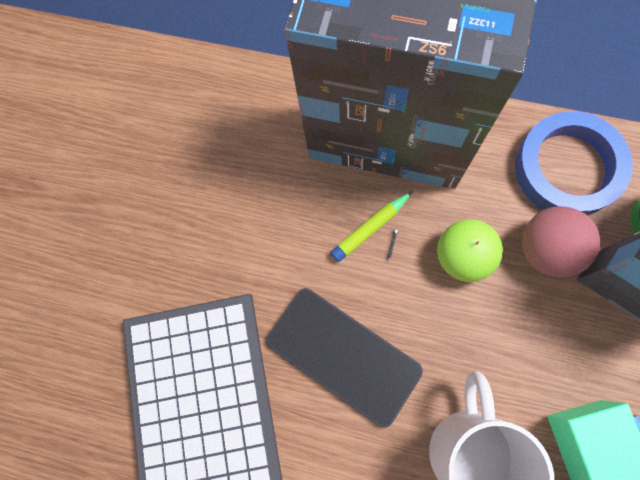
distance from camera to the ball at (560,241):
45.1 cm
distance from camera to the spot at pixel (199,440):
47.2 cm
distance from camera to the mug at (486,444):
46.9 cm
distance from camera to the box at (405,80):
36.4 cm
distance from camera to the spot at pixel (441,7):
33.9 cm
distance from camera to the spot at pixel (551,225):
45.8 cm
